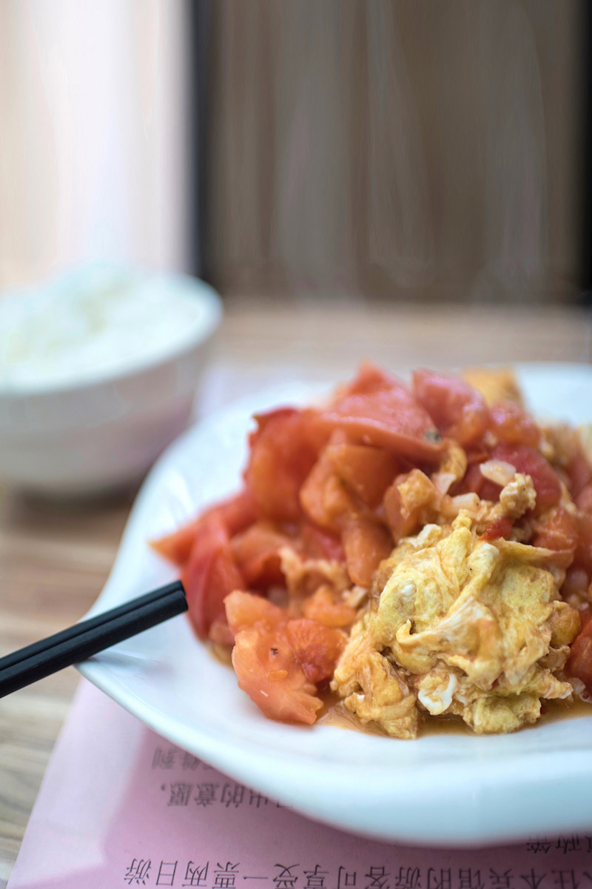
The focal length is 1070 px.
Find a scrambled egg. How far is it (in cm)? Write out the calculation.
Position in the image: (459, 630)
Edge pixels: (357, 715), (552, 553)
Size in the image = sqrt((552 - 357)^2 + (715 - 553)^2) = 254 px
Real size: about 7.6 cm
Depth = focal length * real size / size in the image = 1070 * 7.6 / 254 = 32.0 cm
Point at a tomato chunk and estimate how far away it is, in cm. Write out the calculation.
Position in the image: (382, 419)
Edge pixels: (328, 405), (439, 435)
Size in the image = sqrt((439 - 328)^2 + (435 - 405)^2) = 115 px
Real size: about 3.9 cm
Depth = focal length * real size / size in the image = 1070 * 3.9 / 115 = 36.3 cm
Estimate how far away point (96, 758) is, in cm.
35.2
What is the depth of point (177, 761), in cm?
34.7
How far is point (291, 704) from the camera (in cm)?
32.3
